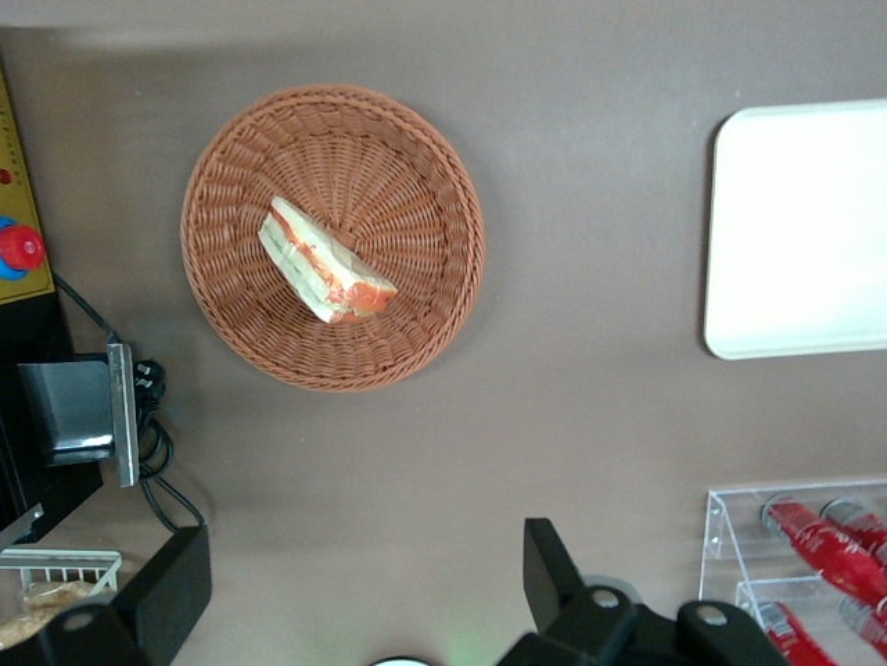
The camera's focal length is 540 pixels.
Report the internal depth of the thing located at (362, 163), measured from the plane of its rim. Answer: 0.05 m.
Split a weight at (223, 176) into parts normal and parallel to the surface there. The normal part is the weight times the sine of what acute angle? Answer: 31 degrees.
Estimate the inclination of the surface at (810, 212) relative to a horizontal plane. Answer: 1 degree.
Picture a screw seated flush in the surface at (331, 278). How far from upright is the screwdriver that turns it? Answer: 21 degrees.
